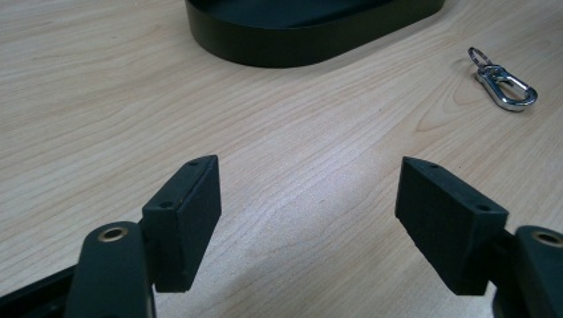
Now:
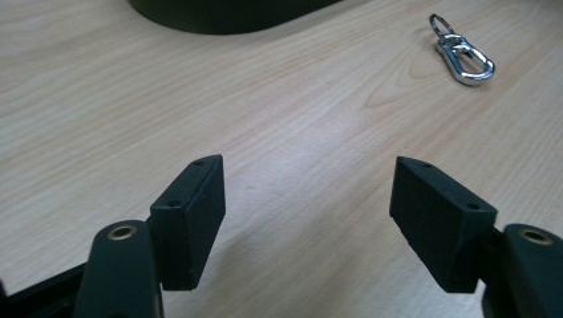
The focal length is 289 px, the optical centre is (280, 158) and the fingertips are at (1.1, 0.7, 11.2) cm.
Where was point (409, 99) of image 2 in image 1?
[457, 124]
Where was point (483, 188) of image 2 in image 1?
[540, 206]
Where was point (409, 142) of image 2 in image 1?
[462, 163]
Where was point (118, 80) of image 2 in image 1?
[196, 108]
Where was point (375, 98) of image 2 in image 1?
[425, 123]
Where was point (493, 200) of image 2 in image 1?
[550, 218]
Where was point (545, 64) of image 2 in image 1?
out of view
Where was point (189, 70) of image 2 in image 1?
[255, 99]
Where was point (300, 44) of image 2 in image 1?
[351, 75]
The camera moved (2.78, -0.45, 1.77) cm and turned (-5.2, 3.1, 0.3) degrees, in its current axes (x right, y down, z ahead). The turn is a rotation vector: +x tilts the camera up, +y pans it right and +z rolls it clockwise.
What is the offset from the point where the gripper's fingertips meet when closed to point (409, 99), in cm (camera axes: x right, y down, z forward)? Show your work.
Match in image 1: (457, 124)
Lens distortion: small
Corrected for the turn = (457, 124) rotated by (5.2, -3.1, -0.3) degrees = (438, 98)
Parallax in x = 438 − 409 = 29 px
Pixels from centre = 438 − 280 = 158 px
Depth = (focal length × move right − pixels from centre × move ahead) ÷ parallax = (289 × 2.78 − 158 × 1.77) ÷ 29 = (803.42 − 279.66) ÷ 29 = 523.76 ÷ 29 = 18.1 cm
Right of the camera = (x − centre x) × depth ÷ focal length = (409 − 280) × 18.1 ÷ 289 = 8.1 cm
Down from the camera = (y − centre y) × depth ÷ focal length = (99 − 158) × 18.1 ÷ 289 = -3.7 cm
Offset = (right, down, depth) − fingertips = (8.1, -3.7, 18.1) − (1.1, 0.7, 11.2) = (7.0, -4.4, 6.9) cm
Would closing now pinch that exact spot? no
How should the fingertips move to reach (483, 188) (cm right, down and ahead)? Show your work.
Match in image 1: (540, 206)
Lens distortion: small
Corrected for the turn = (540, 206) rotated by (5.2, -3.1, -0.3) degrees = (511, 177)
Parallax in x = 511 − 483 = 28 px
Pixels from centre = 511 − 280 = 231 px
Depth = (focal length × move right − pixels from centre × move ahead) ÷ parallax = (289 × 2.78 − 231 × 1.77) ÷ 28 = (803.42 − 408.87) ÷ 28 = 394.55 ÷ 28 = 14.1 cm
Right of the camera ≈ 10.1 cm
Down from the camera ≈ 1.5 cm
Offset = (right, down, depth) − fingertips = (10.1, 1.5, 14.1) − (1.1, 0.7, 11.2) = (9.0, 0.8, 2.9) cm
Would closing now pinch that exact spot? no
